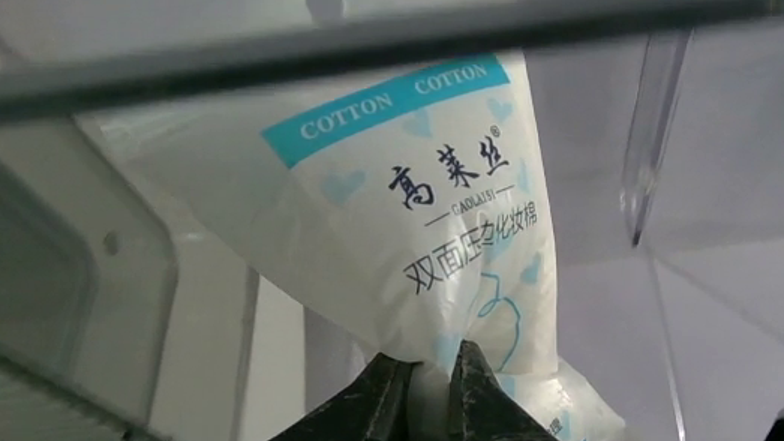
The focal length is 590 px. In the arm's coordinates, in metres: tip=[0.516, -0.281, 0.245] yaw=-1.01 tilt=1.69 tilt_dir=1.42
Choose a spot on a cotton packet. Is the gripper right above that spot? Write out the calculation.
Cotton packet: pixel (421, 206)
Spot straight below the gripper: (433, 352)
Error right in the picture ≈ -0.034 m
Error up in the picture ≈ -0.020 m (as if seen from straight overhead; perspective puts the point's pixel above the landing spot)
Picture right, in the arm's axes = (cos(yaw), sin(yaw)) = (cos(-1.01), sin(-1.01)) = (0.532, -0.847)
Picture up, in the arm's axes = (-sin(yaw), cos(yaw)) = (0.847, 0.532)
Move = error right · picture right + error up · picture up = -0.034 · (0.532, -0.847) + (-0.020) · (0.847, 0.532) = (-0.035, 0.018) m
Target = tip + move = (0.516, -0.281) + (-0.035, 0.018) = (0.481, -0.263) m
Distance to move = √((-0.035)² + 0.018²) = 0.039 m
Lined up (within 0.02 m)? 0.039 ≥ 0.02, so no
